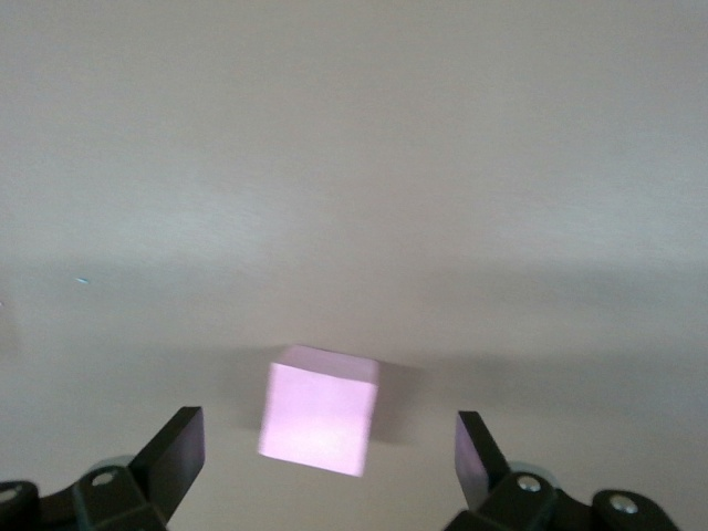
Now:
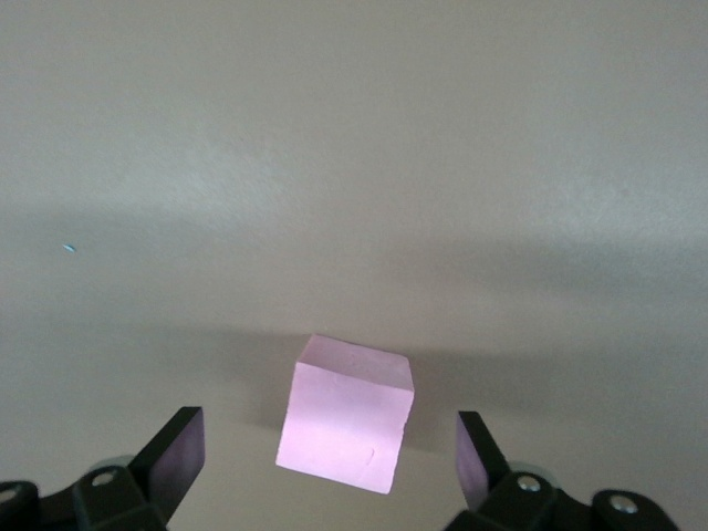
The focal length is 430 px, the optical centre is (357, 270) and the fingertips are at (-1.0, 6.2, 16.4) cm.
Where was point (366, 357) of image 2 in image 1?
[338, 360]
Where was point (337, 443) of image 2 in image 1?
[313, 432]
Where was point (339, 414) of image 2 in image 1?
[313, 407]
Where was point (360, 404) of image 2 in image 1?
[330, 397]
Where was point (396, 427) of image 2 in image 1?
[363, 416]
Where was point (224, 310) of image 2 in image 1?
[214, 326]
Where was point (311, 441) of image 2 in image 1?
[289, 432]
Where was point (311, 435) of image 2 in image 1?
[289, 426]
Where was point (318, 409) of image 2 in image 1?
[294, 403]
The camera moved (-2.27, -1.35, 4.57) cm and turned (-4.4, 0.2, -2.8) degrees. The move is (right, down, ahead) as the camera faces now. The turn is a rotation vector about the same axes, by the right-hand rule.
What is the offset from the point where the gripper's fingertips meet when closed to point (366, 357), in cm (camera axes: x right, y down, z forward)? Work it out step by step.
Match in image 1: (338, 360)
Lens distortion: small
With the camera's turn undone = (338, 360) rotated by (4.4, -0.2, 2.8) degrees = (333, 325)
Disparity in x = 333 - 366 = -33 px
Pixels from centre = 333 - 357 = -24 px
Depth = (focal length * move right - pixels from centre * move ahead) / disparity = (430 * (-2.27) - (-24) * 4.57) / (-33) = (-976.1 - (-109.68)) / (-33) = -866.42 / (-33) = 26.3 cm
Right of the camera = (x - centre x) * depth / focal length = (366 - 357) * 26.3 / 430 = 0.6 cm
Down from the camera = (y - centre y) * depth / focal length = (357 - 270) * 26.3 / 430 = 5.3 cm
From the fingertips = (right, down, depth) - fingertips = (0.6, 5.3, 26.3) - (-1.0, 6.2, 16.4) = (1.6, -0.9, 9.9) cm
Would the fingertips close on that exact spot? no
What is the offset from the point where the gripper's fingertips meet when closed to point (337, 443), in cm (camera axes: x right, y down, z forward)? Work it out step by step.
Match in image 1: (313, 432)
Lens distortion: small
With the camera's turn undone = (313, 432) rotated by (4.4, -0.2, 2.8) degrees = (306, 393)
Disparity in y = 393 - 443 = -50 px
Pixels from centre = 393 - 270 = 123 px
Depth = (focal length * move down - pixels from centre * move ahead) / disparity = (430 * (-1.35) - 123 * 4.57) / (-50) = (-580.5 - 562.11) / (-50) = -1142.61 / (-50) = 22.9 cm
Right of the camera = (x - centre x) * depth / focal length = (337 - 357) * 22.9 / 430 = -1.1 cm
Down from the camera = (y - centre y) * depth / focal length = (443 - 270) * 22.9 / 430 = 9.2 cm
From the fingertips = (right, down, depth) - fingertips = (-1.1, 9.2, 22.9) - (-1.0, 6.2, 16.4) = (-0.1, 3.0, 6.5) cm
Would the fingertips close on that exact spot? no
